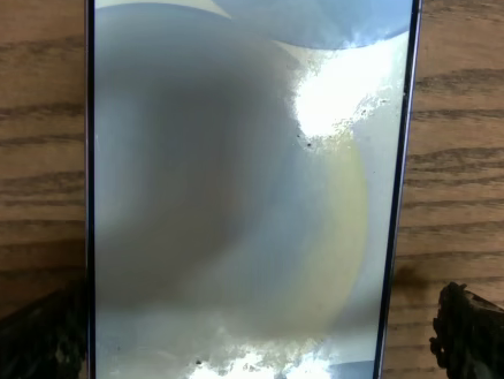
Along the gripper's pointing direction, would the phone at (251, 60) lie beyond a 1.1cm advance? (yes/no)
Yes
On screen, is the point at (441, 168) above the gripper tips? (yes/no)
Yes
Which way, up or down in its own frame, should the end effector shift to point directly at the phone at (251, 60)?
Up
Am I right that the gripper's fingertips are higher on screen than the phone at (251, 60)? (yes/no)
No
